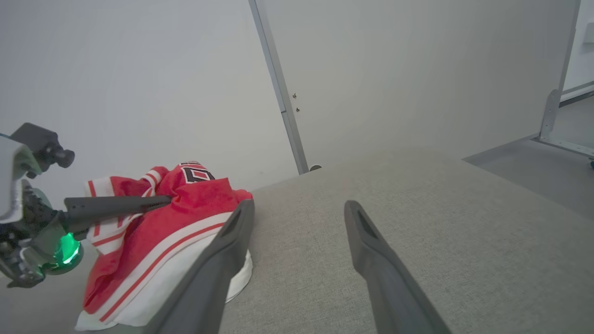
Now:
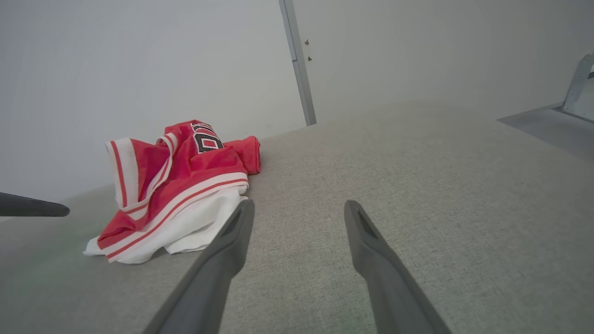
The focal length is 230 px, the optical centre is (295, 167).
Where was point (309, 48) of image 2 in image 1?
[297, 100]
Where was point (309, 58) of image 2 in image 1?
[297, 109]
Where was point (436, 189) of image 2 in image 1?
[423, 250]
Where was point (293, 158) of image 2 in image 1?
[285, 216]
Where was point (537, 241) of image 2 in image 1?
[520, 304]
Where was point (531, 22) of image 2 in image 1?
[498, 65]
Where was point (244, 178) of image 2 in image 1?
hidden
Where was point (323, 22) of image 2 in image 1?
[308, 78]
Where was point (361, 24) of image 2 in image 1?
[343, 78]
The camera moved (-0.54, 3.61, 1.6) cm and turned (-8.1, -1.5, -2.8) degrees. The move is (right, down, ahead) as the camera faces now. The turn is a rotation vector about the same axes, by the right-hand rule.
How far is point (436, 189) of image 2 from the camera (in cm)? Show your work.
Match in image 1: (423, 250)
Lens distortion: small
Corrected for the turn = (423, 250) rotated by (8.1, 1.5, 2.8) degrees = (422, 222)
Shift in y = 222 − 189 = 33 px
Pixels from centre = 222 − 167 = 55 px
Depth = (focal length × move down − pixels from centre × move ahead) / shift = (230 × 3.61 − 55 × 1.6) / 33 = (830.3 − 88) / 33 = 742.3 / 33 = 22.5 cm
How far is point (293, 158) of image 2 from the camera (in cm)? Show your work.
Match in image 1: (285, 216)
Lens distortion: small
Corrected for the turn = (285, 216) rotated by (8.1, 1.5, 2.8) degrees = (290, 182)
Shift in y = 182 − 158 = 24 px
Pixels from centre = 182 − 167 = 15 px
Depth = (focal length × move down − pixels from centre × move ahead) / shift = (230 × 3.61 − 15 × 1.6) / 24 = (830.3 − 24) / 24 = 806.3 / 24 = 33.6 cm
